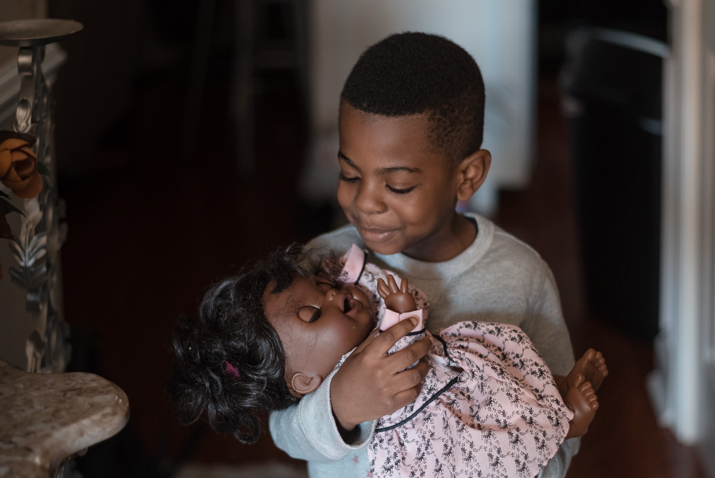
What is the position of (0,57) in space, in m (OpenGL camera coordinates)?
(-0.57, 0.29, -1.47)

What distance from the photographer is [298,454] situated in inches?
38.8

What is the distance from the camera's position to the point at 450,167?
974mm

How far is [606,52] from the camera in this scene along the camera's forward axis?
2.44 metres

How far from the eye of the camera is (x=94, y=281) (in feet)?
10.1

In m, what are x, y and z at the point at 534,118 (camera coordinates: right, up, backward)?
(0.82, 0.55, -4.23)

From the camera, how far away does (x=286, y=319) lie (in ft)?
3.08

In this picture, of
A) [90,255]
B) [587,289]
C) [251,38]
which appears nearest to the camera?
[587,289]

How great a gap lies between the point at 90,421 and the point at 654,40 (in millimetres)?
2038

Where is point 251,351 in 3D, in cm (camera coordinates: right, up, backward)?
(-11, -12, -94)

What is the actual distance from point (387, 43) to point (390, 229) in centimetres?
20

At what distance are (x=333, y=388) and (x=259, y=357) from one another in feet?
0.31

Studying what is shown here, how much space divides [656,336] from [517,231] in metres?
0.93

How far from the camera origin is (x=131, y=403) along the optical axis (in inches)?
92.5

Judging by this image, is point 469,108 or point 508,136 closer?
point 469,108

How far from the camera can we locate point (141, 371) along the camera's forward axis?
8.14ft

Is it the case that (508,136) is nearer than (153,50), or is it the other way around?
(508,136)

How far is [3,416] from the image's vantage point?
724 millimetres

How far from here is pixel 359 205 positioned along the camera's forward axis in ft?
3.12

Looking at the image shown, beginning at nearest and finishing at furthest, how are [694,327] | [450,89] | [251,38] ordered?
[450,89] → [694,327] → [251,38]

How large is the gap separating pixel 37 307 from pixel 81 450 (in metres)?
0.46

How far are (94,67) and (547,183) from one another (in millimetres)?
1976

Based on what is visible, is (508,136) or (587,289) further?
(508,136)
